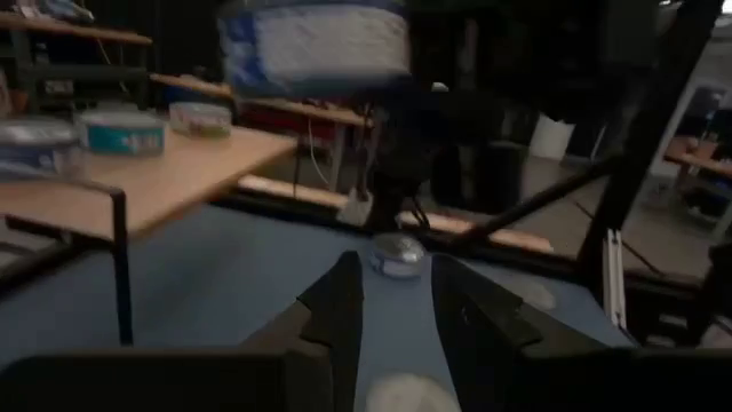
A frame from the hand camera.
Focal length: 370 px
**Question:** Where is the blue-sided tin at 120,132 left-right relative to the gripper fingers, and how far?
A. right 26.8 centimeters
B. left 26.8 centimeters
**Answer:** B. left 26.8 centimeters

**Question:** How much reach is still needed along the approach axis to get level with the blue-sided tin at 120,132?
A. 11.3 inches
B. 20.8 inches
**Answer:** A. 11.3 inches

